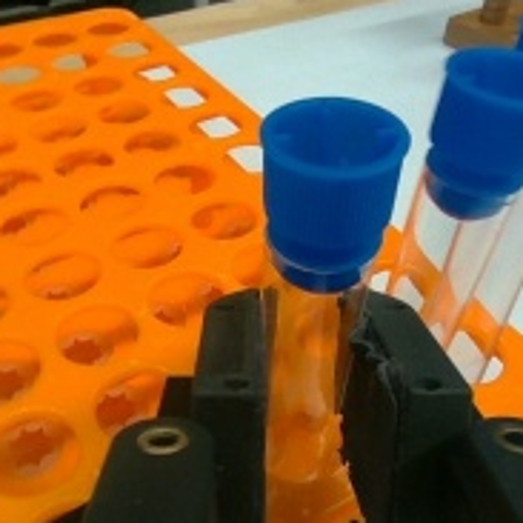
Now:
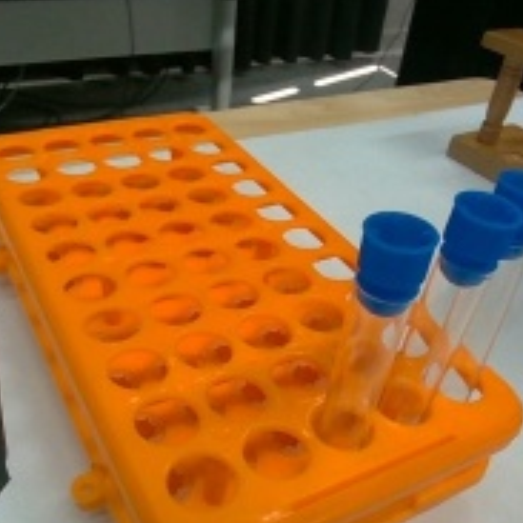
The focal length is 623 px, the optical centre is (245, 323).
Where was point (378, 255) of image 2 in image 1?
[294, 186]
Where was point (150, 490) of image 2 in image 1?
out of view
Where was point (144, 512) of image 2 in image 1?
out of view
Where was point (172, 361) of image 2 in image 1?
[49, 355]
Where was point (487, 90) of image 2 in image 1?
out of view
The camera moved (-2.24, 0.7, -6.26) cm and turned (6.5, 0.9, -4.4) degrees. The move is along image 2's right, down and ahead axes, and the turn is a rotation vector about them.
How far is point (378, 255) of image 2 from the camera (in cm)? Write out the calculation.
In image 1: (294, 186)
Lens distortion: small
With the camera's turn undone = (294, 186) rotated by (-6.5, -0.9, 4.4) degrees = (291, 262)
Shift in x = 291 - 378 = -87 px
Pixels from centre = 291 - 245 = 46 px
Depth = (focal length · move right - pixels from centre · move ahead) / shift = (623 · (-2.24) - 46 · (-6.26)) / (-87) = (-1395.52 - (-287.96)) / (-87) = -1107.56 / (-87) = 12.7 cm
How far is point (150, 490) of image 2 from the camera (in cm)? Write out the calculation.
In image 1: out of view, so can't triangulate
Depth by eye ≈ 15.8 cm
